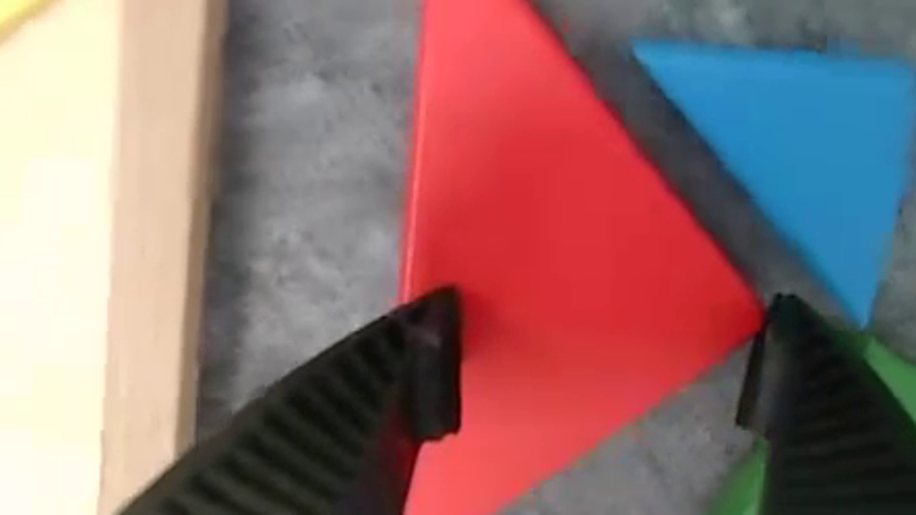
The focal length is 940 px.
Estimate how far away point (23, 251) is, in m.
0.12
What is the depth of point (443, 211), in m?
0.12
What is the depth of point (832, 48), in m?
0.12
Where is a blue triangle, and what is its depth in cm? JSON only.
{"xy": [797, 145], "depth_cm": 11.2}
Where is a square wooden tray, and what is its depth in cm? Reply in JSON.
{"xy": [166, 83], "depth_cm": 10.9}
